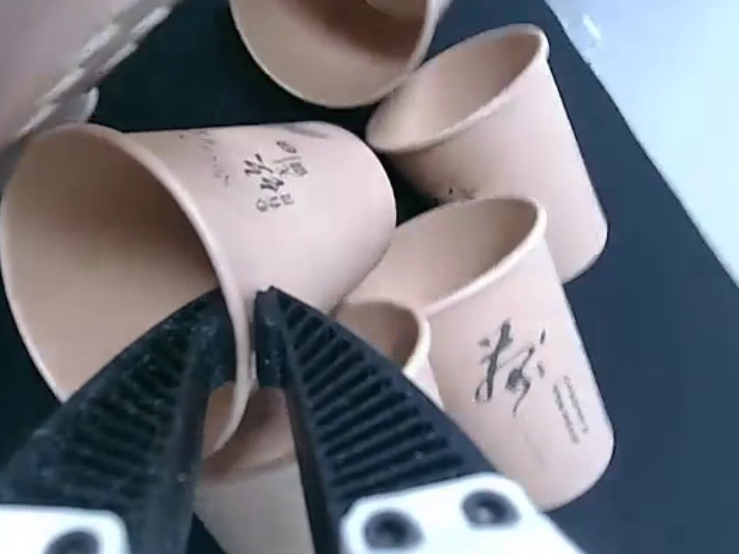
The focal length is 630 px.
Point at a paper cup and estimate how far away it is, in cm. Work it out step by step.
Pixel: (469, 263)
Endpoints: (416, 218), (611, 449)
Size in pixels = √((611 − 416)² + (449 − 218)²) = 302 px
True size ≈ 9.8 cm
Depth = focal length × true size / size in pixels = 630 × 9.8 / 302 = 20.4 cm
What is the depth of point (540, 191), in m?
0.23
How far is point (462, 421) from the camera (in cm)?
18.4
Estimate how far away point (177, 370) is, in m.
0.11
